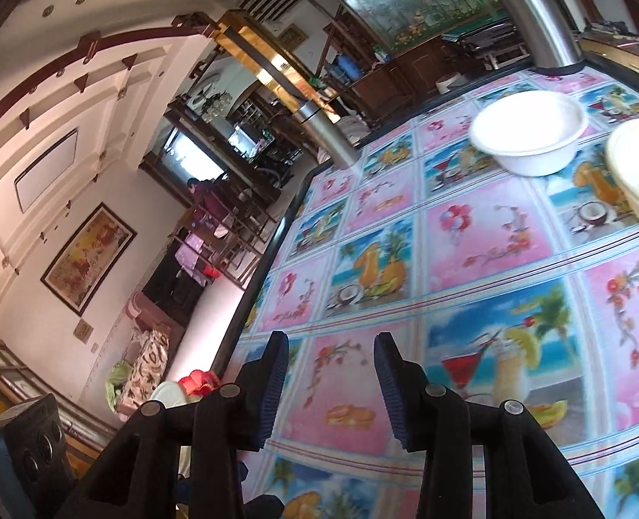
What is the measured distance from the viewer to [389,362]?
0.301ft

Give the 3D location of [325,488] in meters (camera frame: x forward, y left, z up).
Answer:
(0.166, -0.004, -0.188)

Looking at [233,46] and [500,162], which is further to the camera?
[233,46]

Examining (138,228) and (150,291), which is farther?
(138,228)

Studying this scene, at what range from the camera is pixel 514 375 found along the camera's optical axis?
0.138 m

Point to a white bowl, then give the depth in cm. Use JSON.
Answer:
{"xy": [529, 133], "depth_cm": 22.9}

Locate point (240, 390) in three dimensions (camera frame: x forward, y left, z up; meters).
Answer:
(0.077, 0.025, -0.041)

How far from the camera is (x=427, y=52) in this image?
7.023ft

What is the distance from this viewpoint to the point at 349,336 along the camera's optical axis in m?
0.279

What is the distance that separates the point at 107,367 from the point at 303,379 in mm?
4514

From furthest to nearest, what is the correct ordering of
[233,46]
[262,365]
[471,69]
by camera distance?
[233,46], [471,69], [262,365]

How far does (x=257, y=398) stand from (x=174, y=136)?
212.36 inches

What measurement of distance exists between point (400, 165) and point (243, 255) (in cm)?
341.2

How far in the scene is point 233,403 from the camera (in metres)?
0.071

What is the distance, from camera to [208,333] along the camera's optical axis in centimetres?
277.6

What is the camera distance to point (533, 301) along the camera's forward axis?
159mm

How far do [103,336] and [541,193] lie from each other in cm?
482.5

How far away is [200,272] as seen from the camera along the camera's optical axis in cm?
388.8
